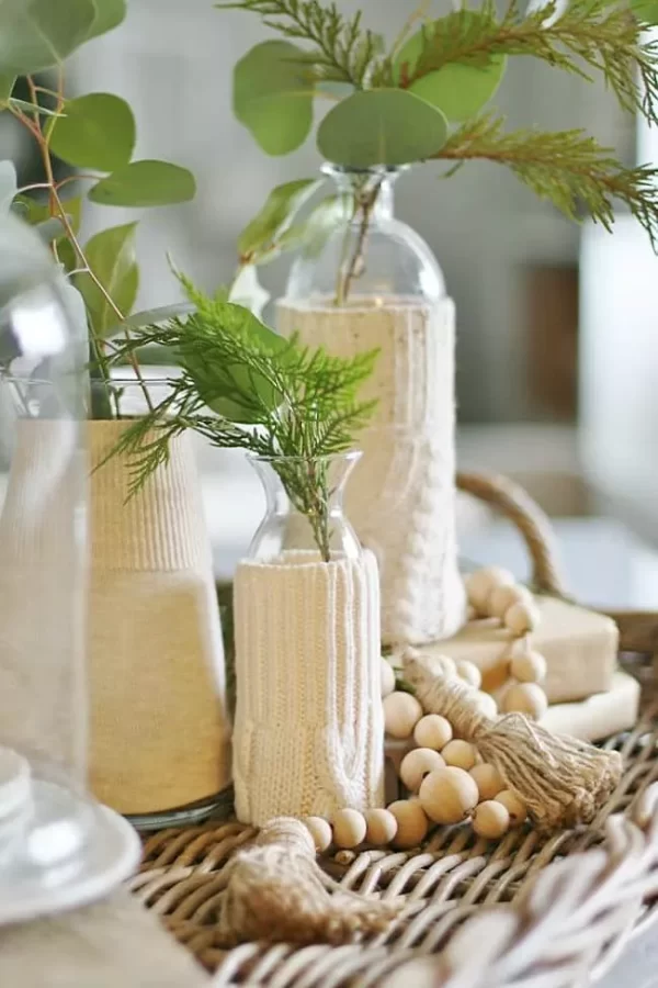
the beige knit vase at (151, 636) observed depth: 883 millimeters.
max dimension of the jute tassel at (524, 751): 104 millimeters.
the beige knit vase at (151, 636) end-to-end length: 169 millimeters.
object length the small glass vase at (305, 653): 153 millimeters.
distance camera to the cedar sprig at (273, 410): 876 millimeters.
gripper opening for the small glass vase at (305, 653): 61 millimeters.
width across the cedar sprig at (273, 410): 98 millimeters.
